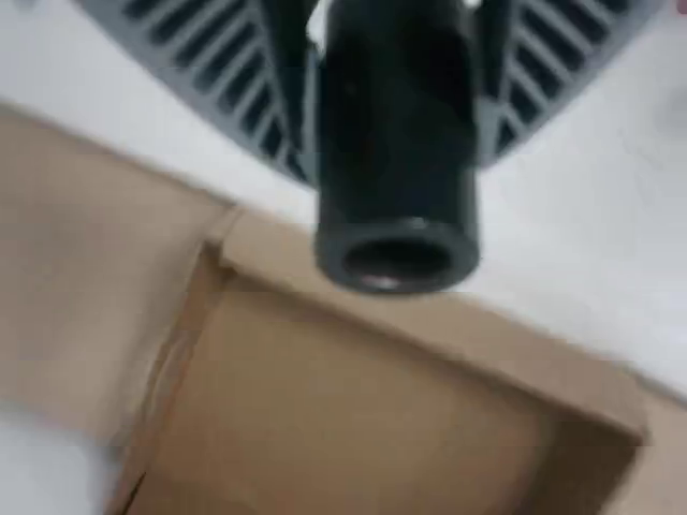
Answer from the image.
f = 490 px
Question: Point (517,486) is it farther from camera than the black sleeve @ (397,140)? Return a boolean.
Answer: true

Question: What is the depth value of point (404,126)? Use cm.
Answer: 10.3 centimetres

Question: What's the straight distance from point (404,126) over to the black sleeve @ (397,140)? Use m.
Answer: 0.004 metres

